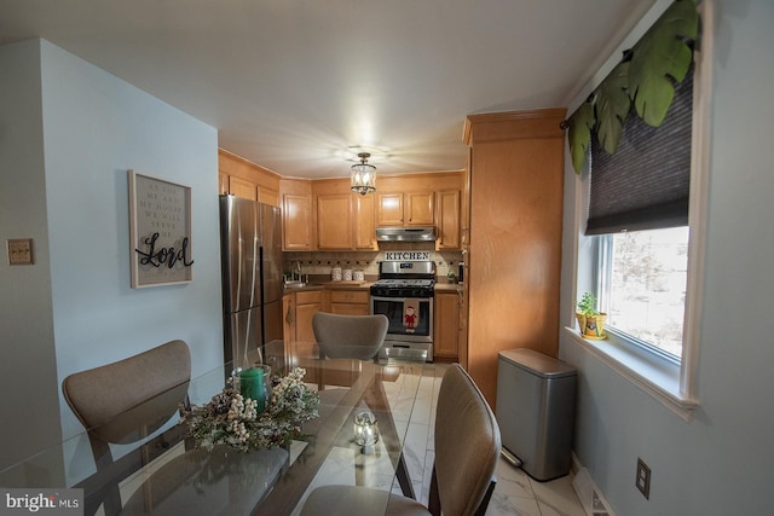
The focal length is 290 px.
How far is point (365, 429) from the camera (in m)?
1.182
